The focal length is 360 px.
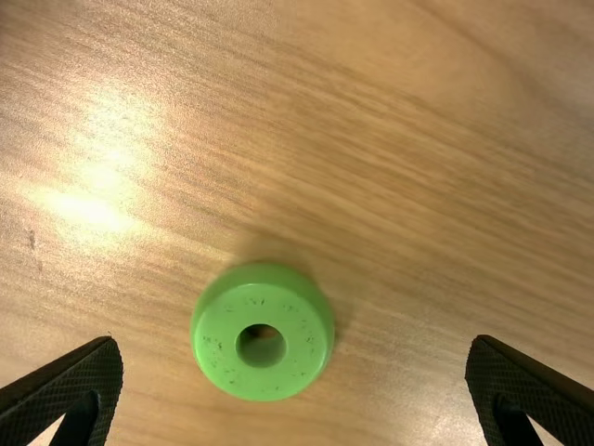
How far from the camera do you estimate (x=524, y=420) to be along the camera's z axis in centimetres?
7.9

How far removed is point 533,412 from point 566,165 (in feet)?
0.322

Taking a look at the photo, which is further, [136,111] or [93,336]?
[93,336]

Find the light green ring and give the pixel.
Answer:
(290, 371)

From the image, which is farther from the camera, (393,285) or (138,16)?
(393,285)

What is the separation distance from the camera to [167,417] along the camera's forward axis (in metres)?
0.158

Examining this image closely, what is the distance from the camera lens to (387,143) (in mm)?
127

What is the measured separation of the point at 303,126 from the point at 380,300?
73mm

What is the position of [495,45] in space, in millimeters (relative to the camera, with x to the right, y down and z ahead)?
(68, -59, 118)

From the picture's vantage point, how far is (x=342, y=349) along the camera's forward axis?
14.8 cm

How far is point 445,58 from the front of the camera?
0.391 feet

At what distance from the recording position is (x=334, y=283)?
14.1 cm

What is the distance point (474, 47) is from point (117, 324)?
0.550 ft

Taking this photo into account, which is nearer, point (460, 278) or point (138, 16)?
point (138, 16)

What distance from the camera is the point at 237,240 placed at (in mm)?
136

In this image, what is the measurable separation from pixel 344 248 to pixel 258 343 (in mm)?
48

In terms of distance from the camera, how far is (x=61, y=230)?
13.6 cm

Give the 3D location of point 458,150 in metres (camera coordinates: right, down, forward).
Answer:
(0.059, -0.026, 0.127)
